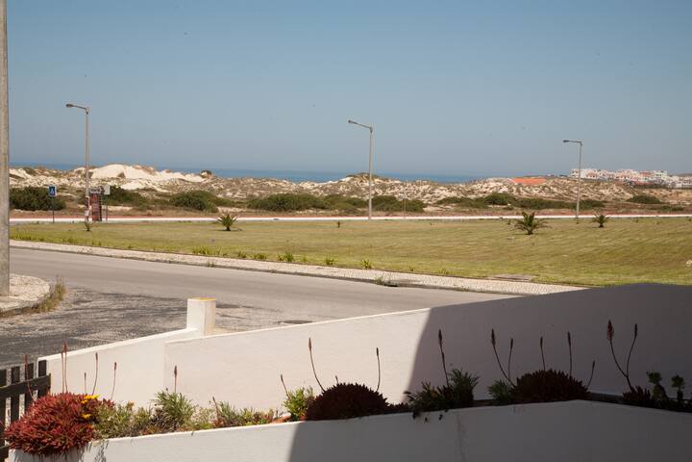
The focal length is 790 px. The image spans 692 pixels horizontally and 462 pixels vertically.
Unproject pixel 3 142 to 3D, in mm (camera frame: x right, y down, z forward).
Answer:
(-7432, -1907, 17047)

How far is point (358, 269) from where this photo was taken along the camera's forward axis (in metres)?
24.5

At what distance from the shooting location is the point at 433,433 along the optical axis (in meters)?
5.30

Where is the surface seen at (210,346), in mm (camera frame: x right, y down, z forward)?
(-1365, 1162, 7887)

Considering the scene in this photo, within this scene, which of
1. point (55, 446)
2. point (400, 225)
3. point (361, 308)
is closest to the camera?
point (55, 446)

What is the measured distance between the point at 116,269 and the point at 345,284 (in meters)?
7.91

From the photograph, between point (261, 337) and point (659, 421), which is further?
point (261, 337)

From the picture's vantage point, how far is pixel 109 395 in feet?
25.4

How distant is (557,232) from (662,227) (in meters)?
5.95

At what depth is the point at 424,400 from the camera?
17.8 feet

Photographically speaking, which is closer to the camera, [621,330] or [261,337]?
[621,330]

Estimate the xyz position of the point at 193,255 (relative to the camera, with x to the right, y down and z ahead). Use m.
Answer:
(-5.55, 0.89, 28.62)

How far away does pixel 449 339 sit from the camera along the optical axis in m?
7.04

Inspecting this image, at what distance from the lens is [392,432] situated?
5387 mm

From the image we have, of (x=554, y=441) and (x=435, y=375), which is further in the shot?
(x=435, y=375)

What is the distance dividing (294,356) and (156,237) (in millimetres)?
33331

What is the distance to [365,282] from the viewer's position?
21.8 meters

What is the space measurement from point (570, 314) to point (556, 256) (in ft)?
74.8

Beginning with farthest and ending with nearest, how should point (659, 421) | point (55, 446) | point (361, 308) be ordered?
point (361, 308)
point (55, 446)
point (659, 421)

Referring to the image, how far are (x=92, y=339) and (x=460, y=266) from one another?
1471 centimetres

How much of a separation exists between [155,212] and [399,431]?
217 feet

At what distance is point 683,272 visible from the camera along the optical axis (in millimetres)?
22375

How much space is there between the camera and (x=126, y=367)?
7.94m
